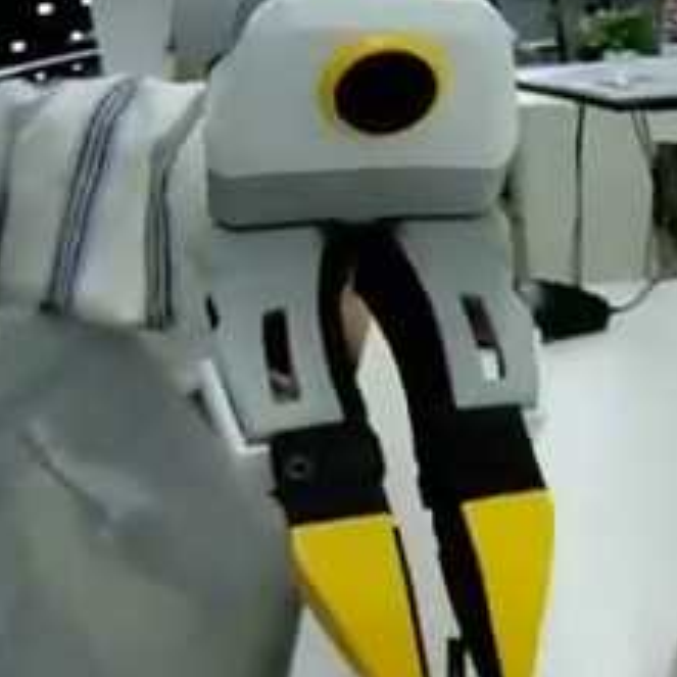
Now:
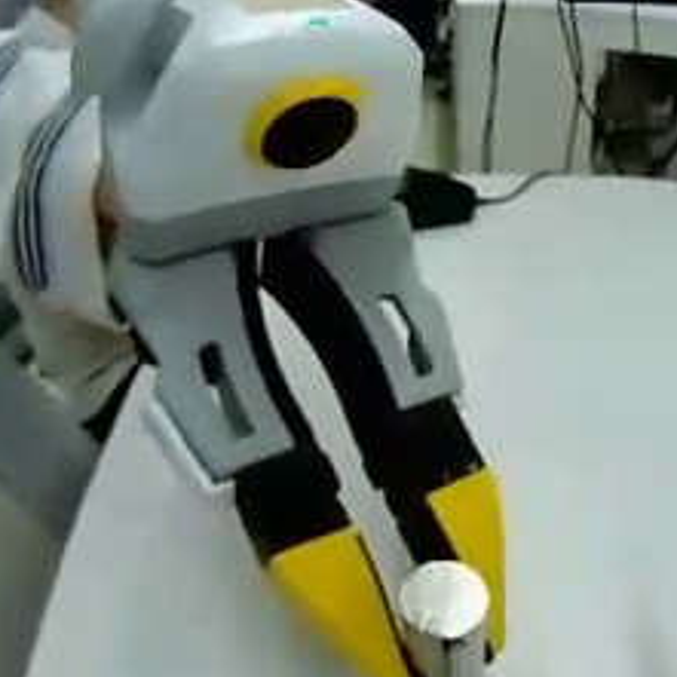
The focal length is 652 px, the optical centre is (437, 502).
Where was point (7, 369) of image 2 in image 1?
[224, 462]
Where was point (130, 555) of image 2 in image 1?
hidden
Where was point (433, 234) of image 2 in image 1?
[564, 343]
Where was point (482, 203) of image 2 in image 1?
[606, 312]
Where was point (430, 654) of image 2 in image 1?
moved
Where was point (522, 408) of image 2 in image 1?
out of view
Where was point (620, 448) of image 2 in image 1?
out of view
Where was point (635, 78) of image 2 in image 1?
out of view
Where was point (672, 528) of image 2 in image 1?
out of view
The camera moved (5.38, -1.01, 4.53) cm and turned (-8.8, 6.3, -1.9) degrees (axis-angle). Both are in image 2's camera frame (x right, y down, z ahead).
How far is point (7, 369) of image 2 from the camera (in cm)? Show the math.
Same point in image 1: (224, 462)
Lens distortion: too large to triangulate
Depth: about 23.0 cm
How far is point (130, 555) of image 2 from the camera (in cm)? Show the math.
Same point in image 1: hidden, so can't triangulate
Depth: about 22.9 cm
